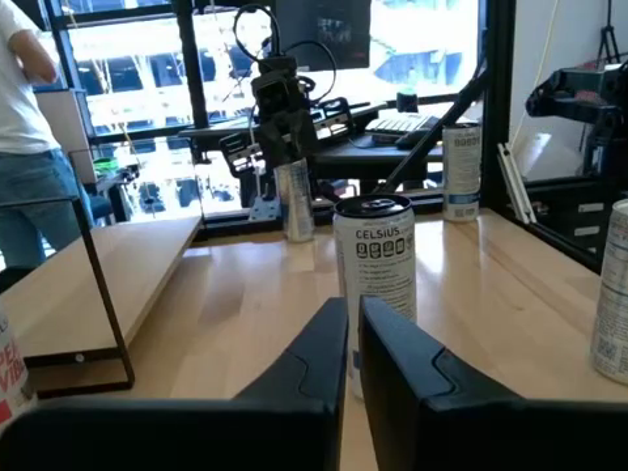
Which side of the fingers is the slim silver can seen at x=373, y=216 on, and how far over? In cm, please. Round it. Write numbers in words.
Three centimetres right
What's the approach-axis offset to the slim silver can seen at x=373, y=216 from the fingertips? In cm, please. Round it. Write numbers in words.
Sixteen centimetres
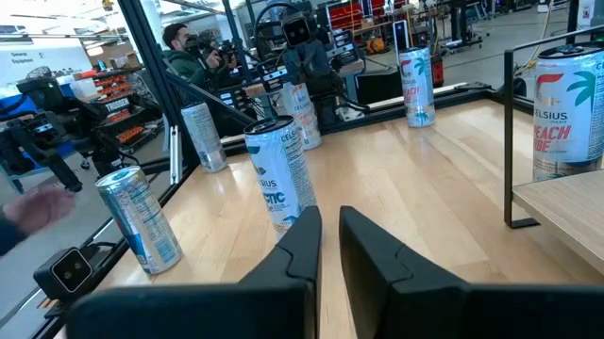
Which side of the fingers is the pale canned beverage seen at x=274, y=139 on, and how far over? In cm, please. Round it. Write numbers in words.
Four centimetres left
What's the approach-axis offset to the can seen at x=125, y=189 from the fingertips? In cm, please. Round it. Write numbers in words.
Twenty-three centimetres
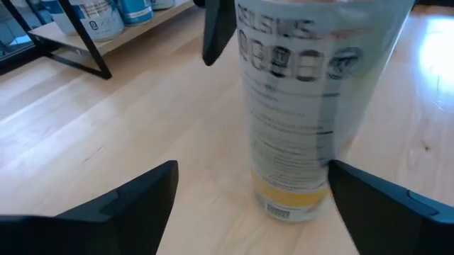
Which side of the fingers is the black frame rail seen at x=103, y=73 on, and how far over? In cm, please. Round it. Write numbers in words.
Nineteen centimetres left
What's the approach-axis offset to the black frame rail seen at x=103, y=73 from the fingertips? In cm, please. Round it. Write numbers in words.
Twenty-four centimetres
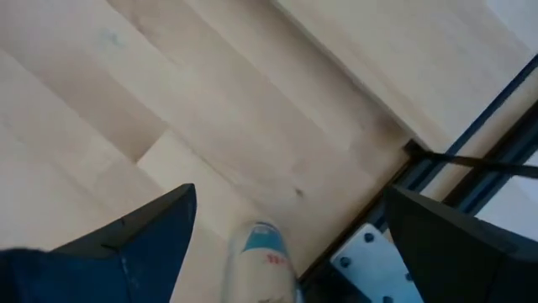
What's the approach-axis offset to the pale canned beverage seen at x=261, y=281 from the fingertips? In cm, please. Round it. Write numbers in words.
Three centimetres
